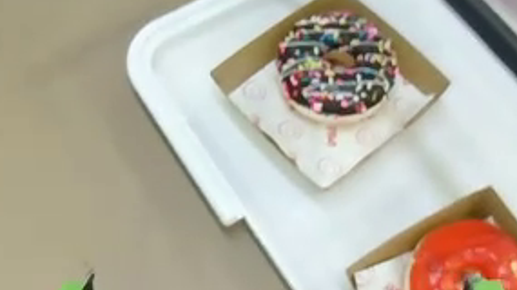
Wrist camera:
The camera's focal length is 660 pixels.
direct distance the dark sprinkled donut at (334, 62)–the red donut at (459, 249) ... 17.5 cm
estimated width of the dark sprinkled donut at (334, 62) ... 9.0 cm
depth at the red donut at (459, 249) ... 42.7 cm
